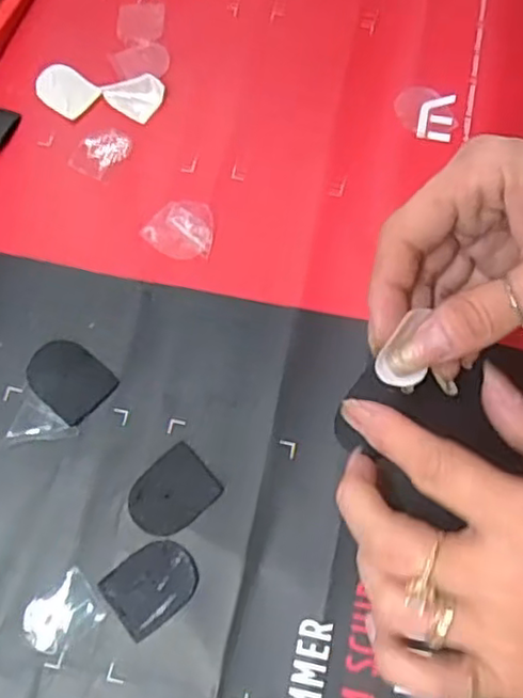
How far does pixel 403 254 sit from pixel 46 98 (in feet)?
0.666

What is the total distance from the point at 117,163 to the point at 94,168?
1.1 cm

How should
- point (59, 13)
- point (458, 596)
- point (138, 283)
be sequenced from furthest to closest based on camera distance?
point (59, 13) → point (138, 283) → point (458, 596)

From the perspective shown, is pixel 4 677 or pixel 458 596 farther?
pixel 4 677

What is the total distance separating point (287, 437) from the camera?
0.293 m

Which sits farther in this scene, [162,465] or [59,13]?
[59,13]

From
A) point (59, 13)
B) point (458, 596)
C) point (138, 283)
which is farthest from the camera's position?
point (59, 13)

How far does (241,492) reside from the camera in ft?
0.941

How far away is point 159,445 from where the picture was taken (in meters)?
0.293

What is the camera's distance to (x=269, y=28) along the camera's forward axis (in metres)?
0.359

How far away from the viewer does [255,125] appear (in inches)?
13.39

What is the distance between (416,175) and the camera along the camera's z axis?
12.93 inches

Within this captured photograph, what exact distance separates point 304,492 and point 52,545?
0.102 metres

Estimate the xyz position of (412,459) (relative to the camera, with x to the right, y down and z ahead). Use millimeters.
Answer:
(50, 37, 237)

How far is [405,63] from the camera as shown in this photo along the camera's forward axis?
347 mm

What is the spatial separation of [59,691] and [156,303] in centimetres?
15.7

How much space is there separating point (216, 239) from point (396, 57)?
0.132 m

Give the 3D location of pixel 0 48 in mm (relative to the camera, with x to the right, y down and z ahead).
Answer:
(-130, -150, 353)

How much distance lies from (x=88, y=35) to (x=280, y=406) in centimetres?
21.9

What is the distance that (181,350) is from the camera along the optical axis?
0.305 metres

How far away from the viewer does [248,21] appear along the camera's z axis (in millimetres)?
360

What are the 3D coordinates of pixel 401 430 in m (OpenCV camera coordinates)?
(0.048, 0.028, 0.242)

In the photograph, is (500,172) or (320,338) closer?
(500,172)
